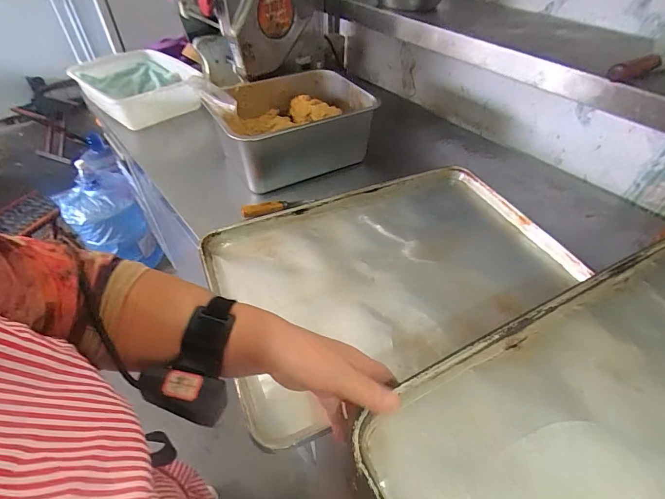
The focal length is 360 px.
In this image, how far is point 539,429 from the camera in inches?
12.56

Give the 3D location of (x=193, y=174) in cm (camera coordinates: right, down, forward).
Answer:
(-39.3, -21.1, 101.7)

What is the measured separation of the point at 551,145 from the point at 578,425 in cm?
80.7

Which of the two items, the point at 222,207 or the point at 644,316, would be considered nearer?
the point at 644,316

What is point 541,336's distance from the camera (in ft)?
1.276

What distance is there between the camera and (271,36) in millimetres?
867

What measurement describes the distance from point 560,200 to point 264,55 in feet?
2.598

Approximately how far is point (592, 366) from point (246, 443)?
1081 mm

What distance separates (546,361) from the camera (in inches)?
14.54

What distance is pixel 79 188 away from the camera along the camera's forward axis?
1.411m

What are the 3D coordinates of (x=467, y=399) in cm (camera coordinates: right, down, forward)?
(12.6, 14.0, 33.7)

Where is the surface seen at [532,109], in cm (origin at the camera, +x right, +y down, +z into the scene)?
(50.5, -35.4, 91.1)

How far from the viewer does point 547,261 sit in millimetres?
671

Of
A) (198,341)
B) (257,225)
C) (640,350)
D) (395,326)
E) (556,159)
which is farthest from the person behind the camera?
(556,159)

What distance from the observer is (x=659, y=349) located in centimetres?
38.8

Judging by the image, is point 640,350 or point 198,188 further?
point 198,188

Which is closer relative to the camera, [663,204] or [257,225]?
[257,225]

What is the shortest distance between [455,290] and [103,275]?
1.787ft

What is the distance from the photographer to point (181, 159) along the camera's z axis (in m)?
1.003

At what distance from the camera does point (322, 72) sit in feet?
3.058

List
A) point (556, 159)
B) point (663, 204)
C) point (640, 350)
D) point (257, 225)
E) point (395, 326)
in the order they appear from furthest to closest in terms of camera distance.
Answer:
1. point (556, 159)
2. point (663, 204)
3. point (257, 225)
4. point (395, 326)
5. point (640, 350)

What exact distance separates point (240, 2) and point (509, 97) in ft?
2.224

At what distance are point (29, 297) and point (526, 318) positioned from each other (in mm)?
427
